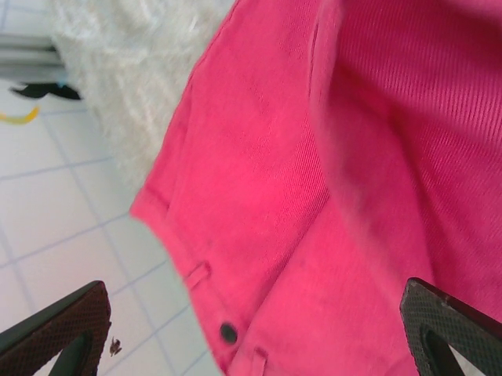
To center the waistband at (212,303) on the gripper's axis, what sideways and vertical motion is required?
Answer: 4.2 cm left, 17.6 cm down
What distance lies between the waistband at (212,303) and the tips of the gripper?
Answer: approx. 24.2 cm
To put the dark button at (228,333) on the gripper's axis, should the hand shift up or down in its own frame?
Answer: down
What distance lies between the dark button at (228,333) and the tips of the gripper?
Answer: approx. 24.0 cm
